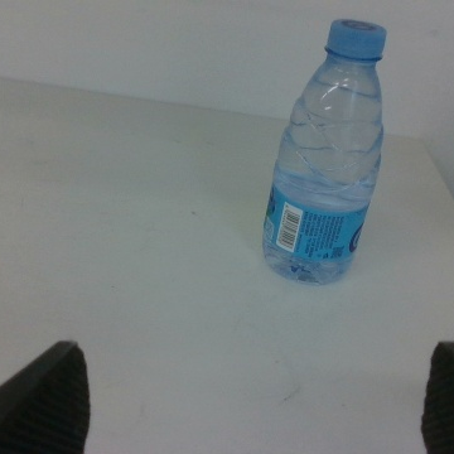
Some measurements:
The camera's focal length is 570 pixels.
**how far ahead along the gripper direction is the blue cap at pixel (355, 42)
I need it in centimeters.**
Roughly 22.2 cm ahead of the tips.

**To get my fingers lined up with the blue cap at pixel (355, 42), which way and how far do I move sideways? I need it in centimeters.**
Roughly 5.9 cm right for the blue cap at pixel (355, 42).

